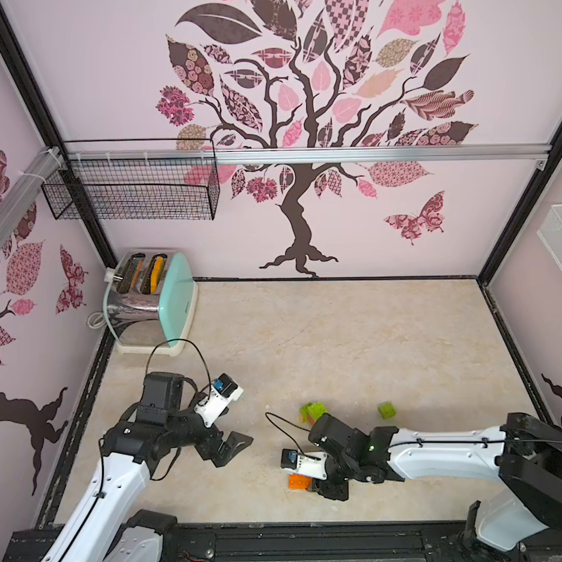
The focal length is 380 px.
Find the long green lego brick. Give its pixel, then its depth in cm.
(311, 413), 82.0 cm
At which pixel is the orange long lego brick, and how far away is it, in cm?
(296, 481), 83.2 cm
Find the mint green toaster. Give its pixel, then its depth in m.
(151, 298), 0.951 m
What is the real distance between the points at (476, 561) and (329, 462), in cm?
29.5
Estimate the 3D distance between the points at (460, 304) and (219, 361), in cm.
75.0
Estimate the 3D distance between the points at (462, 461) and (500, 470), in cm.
6.0
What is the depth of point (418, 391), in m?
1.010
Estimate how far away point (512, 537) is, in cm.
58.8
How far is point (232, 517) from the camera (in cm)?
80.2
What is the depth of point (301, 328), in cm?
111.3
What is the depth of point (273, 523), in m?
0.803
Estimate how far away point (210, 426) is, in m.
0.686
